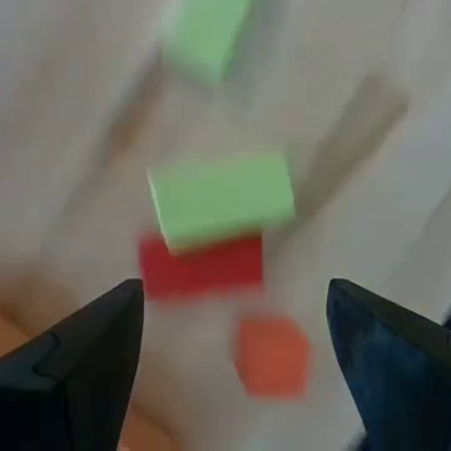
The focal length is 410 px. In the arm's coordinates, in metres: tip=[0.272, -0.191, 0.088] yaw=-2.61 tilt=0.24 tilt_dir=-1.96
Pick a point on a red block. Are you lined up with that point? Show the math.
Red block: pixel (201, 266)
Going straight down, the gripper lands at: (194, 239)
Offset right in the image ~ 0.006 m
Offset up in the image ~ -0.016 m
Image right, in the arm's axes = (cos(yaw), sin(yaw)) = (cos(-2.61), sin(-2.61)) = (-0.862, -0.507)
Image up, in the arm's axes = (-sin(yaw), cos(yaw)) = (0.507, -0.862)
Move = offset right * image right + offset up * image up = 0.006 * (-0.862, -0.507) + (-0.016) * (0.507, -0.862) = (-0.013, 0.011) m
Goal = tip + move = (0.272, -0.191) + (-0.013, 0.011) = (0.259, -0.180) m
Length of the move = sqrt((-0.013)**2 + 0.011**2) = 0.017 m
Lined up (within 0.02 m)? 0.017 < 0.02, so yes
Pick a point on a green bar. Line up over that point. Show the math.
Green bar: pixel (219, 198)
Going straight down, the gripper lands at: (194, 239)
Offset right in the image ~ 0.011 m
Offset up in the image ~ 0.019 m
Image right, in the arm's axes = (cos(yaw), sin(yaw)) = (cos(-2.61), sin(-2.61)) = (-0.862, -0.507)
Image up, in the arm's axes = (-sin(yaw), cos(yaw)) = (0.507, -0.862)
Move = offset right * image right + offset up * image up = 0.011 * (-0.862, -0.507) + 0.019 * (0.507, -0.862) = (0.000, -0.022) m
Goal = tip + move = (0.272, -0.191) + (0.000, -0.022) = (0.272, -0.213) m
Length of the move = sqrt(0.000**2 + (-0.022)**2) = 0.022 m
Lined up before the move (within 0.02 m)? 0.022 >= 0.02, so no
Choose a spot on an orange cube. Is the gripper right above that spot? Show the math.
Orange cube: pixel (273, 355)
Going straight down, the gripper lands at: (194, 239)
Offset right in the image ~ 0.038 m
Offset up in the image ~ -0.060 m
Image right, in the arm's axes = (cos(yaw), sin(yaw)) = (cos(-2.61), sin(-2.61)) = (-0.862, -0.507)
Image up, in the arm's axes = (-sin(yaw), cos(yaw)) = (0.507, -0.862)
Move = offset right * image right + offset up * image up = 0.038 * (-0.862, -0.507) + (-0.060) * (0.507, -0.862) = (-0.063, 0.032) m
Goal = tip + move = (0.272, -0.191) + (-0.063, 0.032) = (0.209, -0.159) m
Length of the move = sqrt((-0.063)**2 + 0.032**2) = 0.071 m
Lined up (within 0.02 m)? 0.071 >= 0.02, so no
